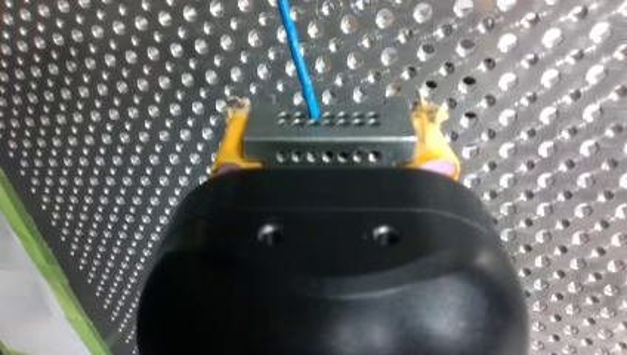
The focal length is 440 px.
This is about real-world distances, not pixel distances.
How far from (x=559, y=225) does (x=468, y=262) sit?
227mm

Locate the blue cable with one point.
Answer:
(299, 59)

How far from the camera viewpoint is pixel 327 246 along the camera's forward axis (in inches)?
3.03

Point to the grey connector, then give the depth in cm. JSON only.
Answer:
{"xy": [330, 136], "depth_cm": 11.8}

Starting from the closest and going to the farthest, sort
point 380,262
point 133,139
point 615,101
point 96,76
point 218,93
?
point 380,262, point 615,101, point 218,93, point 96,76, point 133,139

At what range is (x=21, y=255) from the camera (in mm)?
532

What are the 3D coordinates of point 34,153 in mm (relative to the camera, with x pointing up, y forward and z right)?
(27, 410, -256)

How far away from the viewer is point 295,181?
93 mm

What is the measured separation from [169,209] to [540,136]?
293 millimetres

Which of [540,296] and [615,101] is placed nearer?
[615,101]

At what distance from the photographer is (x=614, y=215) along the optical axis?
9.88 inches

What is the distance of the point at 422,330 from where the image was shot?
70 mm

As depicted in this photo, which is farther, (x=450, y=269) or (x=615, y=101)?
(x=615, y=101)

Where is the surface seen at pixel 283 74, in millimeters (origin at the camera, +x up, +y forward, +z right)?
(67, 276, -18)

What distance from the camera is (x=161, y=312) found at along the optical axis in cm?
7.7

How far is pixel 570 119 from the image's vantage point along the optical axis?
0.761 ft

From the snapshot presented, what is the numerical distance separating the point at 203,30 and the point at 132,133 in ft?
0.388

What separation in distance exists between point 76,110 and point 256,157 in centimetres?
30.0

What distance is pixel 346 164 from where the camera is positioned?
0.398ft
